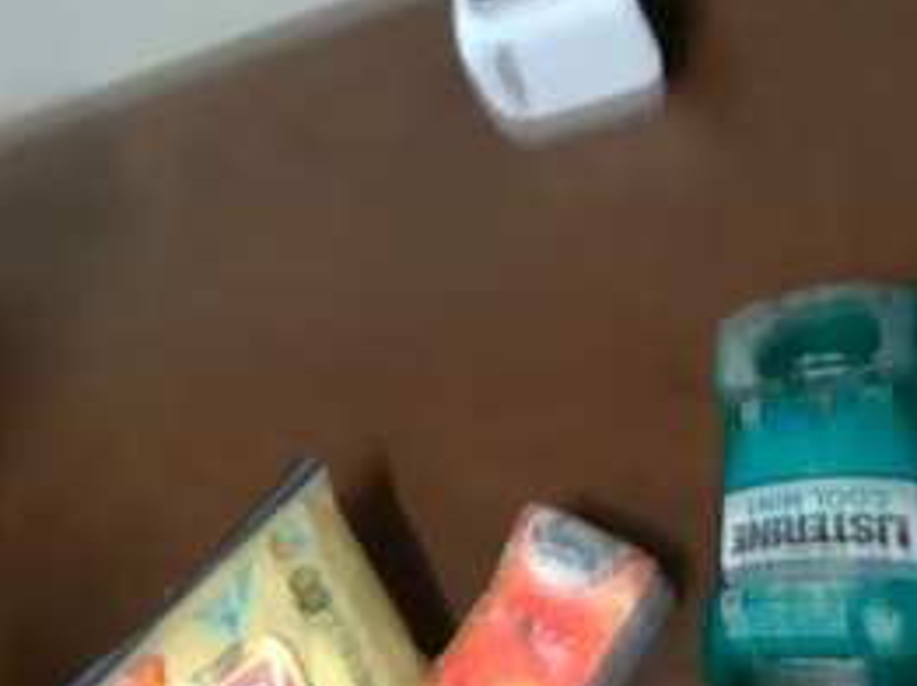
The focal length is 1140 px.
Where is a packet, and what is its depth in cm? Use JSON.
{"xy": [558, 631], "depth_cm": 35.3}
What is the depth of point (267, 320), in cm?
57.5
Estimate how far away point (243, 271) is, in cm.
61.2
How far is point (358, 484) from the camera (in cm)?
47.6
